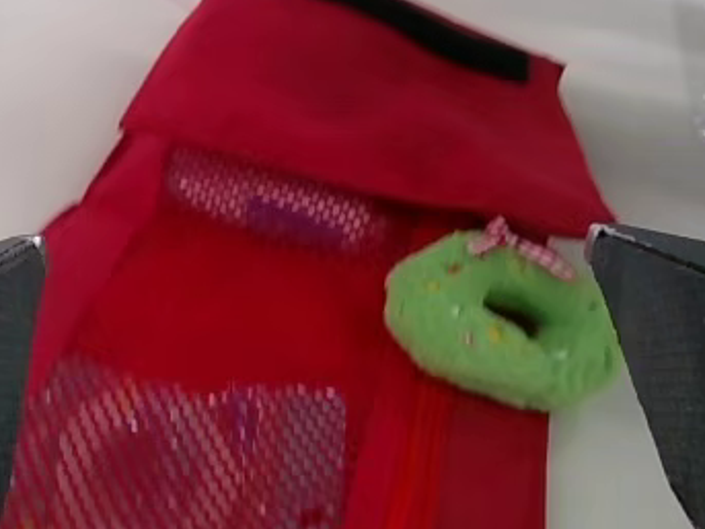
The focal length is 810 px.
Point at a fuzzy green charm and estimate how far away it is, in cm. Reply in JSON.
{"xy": [486, 307], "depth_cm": 24.5}
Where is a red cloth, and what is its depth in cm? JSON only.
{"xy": [249, 492], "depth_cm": 21.3}
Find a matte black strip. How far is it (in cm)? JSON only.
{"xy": [414, 23], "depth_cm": 34.4}
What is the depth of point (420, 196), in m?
0.272
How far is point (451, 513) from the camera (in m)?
0.215
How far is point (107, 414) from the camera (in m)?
0.226
